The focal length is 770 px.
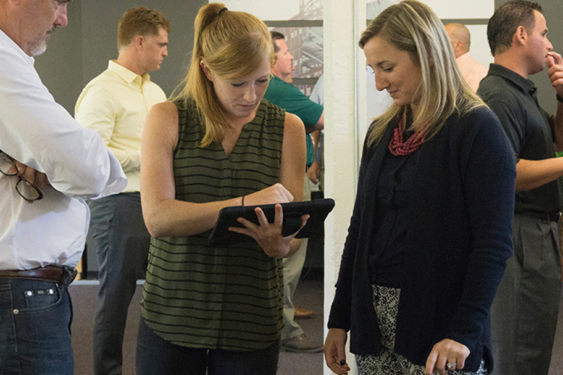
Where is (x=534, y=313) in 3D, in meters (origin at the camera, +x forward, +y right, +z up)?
(2.57, 0.82, -0.41)

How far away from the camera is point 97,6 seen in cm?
636

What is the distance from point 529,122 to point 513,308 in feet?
1.99

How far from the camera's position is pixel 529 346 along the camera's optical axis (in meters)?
2.60

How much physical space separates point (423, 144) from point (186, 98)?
21.5 inches

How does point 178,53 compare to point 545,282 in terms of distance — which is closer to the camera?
point 545,282

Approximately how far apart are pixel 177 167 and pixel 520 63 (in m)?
1.47

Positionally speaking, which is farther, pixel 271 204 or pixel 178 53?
pixel 178 53

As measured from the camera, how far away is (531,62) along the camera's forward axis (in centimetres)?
267

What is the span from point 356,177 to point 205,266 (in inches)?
57.1

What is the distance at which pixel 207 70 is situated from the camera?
1728 millimetres

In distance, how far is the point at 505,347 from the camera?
259 cm

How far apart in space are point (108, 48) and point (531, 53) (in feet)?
14.5

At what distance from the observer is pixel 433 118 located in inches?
67.4

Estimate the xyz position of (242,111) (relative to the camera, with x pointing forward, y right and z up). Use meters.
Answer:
(1.72, -0.09, 0.17)

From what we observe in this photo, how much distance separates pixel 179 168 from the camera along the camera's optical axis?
1.71 meters

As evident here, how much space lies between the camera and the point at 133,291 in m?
3.39

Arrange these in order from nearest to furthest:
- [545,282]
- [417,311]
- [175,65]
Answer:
[417,311], [545,282], [175,65]

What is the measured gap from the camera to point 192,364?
172 cm

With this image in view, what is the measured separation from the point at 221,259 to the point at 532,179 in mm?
1234

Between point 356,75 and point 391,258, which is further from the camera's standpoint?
point 356,75

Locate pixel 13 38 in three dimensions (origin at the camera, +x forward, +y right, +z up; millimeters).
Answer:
(1495, -537, 299)

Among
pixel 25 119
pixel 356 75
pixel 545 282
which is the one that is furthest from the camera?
pixel 356 75
